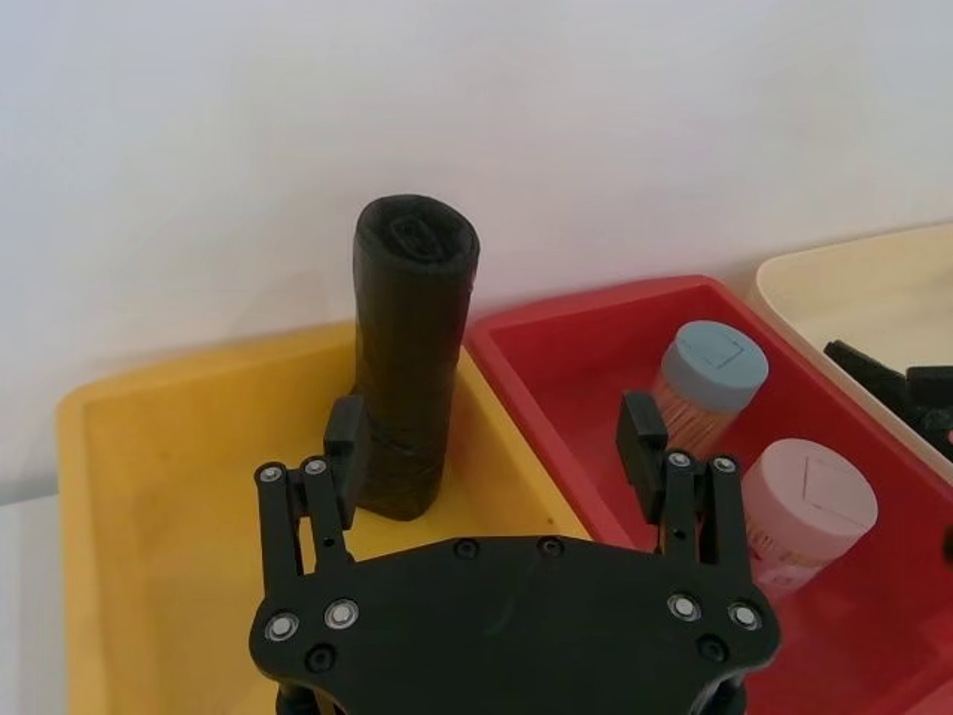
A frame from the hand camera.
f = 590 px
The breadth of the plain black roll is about 1.6 in.
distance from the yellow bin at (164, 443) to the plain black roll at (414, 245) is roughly 6.7 in
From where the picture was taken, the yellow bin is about 11.1 in away.
